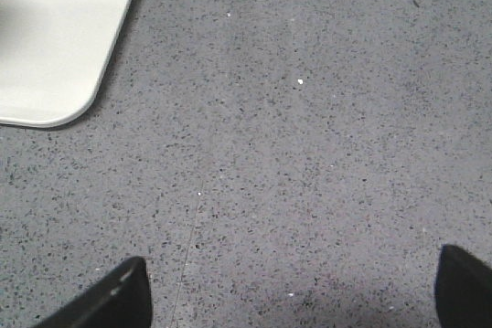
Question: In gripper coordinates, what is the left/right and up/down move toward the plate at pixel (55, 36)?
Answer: left: 0.203 metres, up: 0.036 metres

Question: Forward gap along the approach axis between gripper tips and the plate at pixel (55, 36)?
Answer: 0.297 metres

